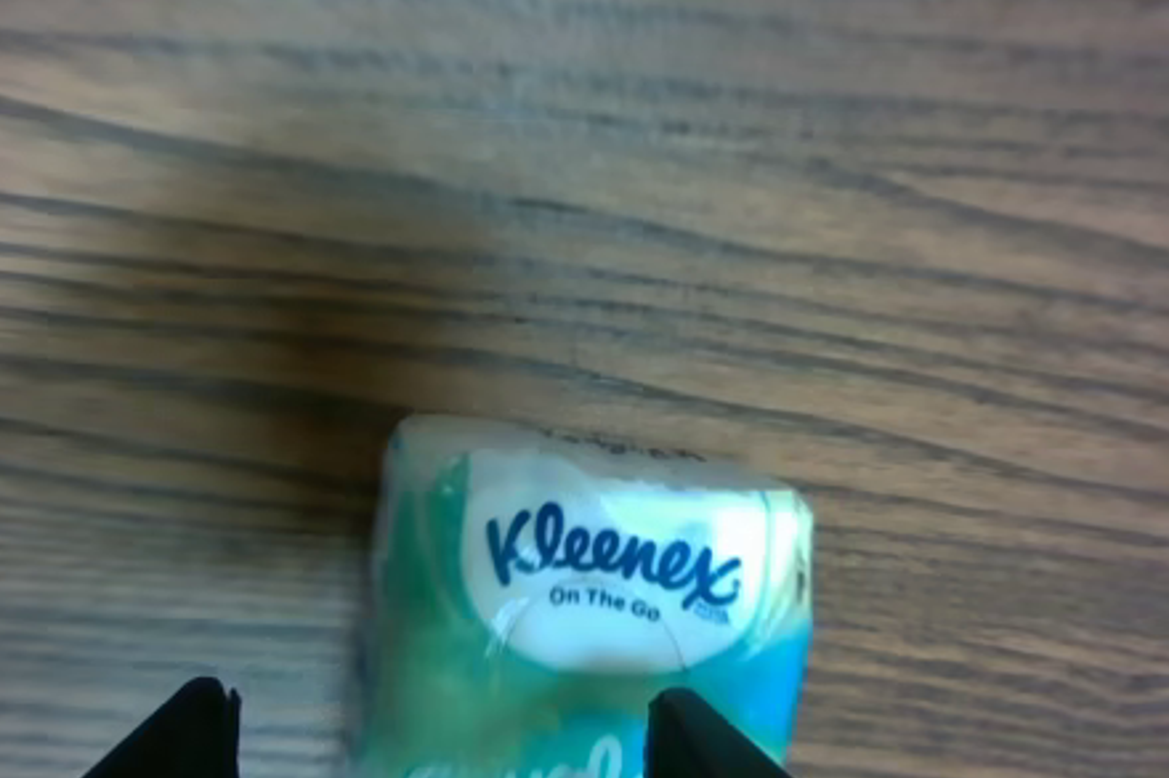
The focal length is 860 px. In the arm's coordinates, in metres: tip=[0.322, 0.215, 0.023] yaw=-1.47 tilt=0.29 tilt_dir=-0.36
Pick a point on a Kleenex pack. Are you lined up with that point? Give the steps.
Kleenex pack: pixel (593, 577)
Where the gripper would land: (455, 696)
Gap right in the picture ≈ 0.017 m
Gap up in the picture ≈ 0.014 m
Picture right, in the arm's axes = (cos(yaw), sin(yaw)) = (cos(-1.47), sin(-1.47)) = (0.101, -0.995)
Picture up, in the arm's axes = (-sin(yaw), cos(yaw)) = (0.995, 0.101)
Move = gap right × picture right + gap up × picture up = 0.017 × (0.101, -0.995) + 0.014 × (0.995, 0.101) = (0.016, -0.016) m
Target = tip + move = (0.322, 0.215) + (0.016, -0.016) = (0.338, 0.199) m
Length of the move = √(0.016² + (-0.016)²) = 0.023 m
Lined up (within 0.02 m)? 0.023 ≥ 0.02, so no
